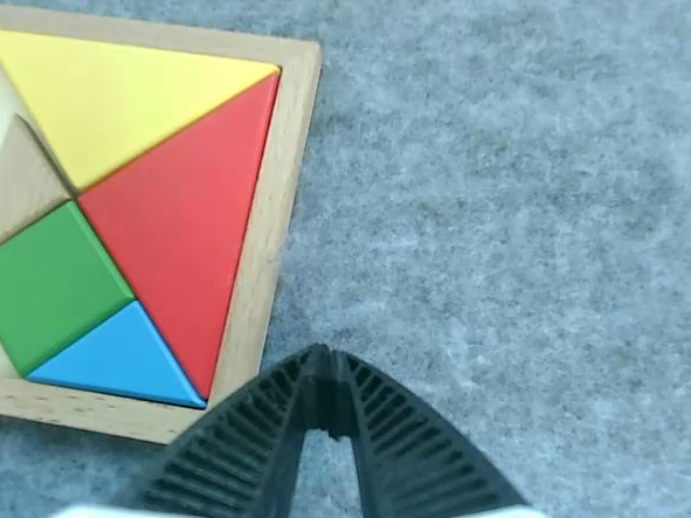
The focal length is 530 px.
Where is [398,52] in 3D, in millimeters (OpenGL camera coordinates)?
(16, 65, -165)

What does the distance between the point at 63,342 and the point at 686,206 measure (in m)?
0.17

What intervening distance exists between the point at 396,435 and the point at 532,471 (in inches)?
2.39

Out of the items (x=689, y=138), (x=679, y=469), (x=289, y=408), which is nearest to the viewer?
(x=289, y=408)

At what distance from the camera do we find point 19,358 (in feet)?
0.45

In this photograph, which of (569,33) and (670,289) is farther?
(569,33)

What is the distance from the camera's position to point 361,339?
0.14 m

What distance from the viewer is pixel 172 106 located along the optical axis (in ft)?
0.51

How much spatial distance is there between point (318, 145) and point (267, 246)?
3.6 cm

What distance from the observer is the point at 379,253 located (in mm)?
149

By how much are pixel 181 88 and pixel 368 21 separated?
0.06 m

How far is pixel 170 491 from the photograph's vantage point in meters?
0.08

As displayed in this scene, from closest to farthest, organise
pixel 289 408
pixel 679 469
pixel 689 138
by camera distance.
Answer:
pixel 289 408 < pixel 679 469 < pixel 689 138

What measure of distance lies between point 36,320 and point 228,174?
6.2cm

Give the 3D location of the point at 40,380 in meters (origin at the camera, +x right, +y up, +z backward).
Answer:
(-0.078, -0.031, -0.137)

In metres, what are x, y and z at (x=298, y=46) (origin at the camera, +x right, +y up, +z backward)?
(-0.014, 0.063, -0.158)

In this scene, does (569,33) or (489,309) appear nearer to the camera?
(489,309)

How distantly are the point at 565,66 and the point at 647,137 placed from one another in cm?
3.3

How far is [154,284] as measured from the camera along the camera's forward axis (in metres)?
0.14

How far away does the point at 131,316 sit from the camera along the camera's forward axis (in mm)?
140

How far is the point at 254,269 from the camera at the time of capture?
14.2 cm

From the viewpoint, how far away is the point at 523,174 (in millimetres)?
152

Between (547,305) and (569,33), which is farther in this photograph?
(569,33)
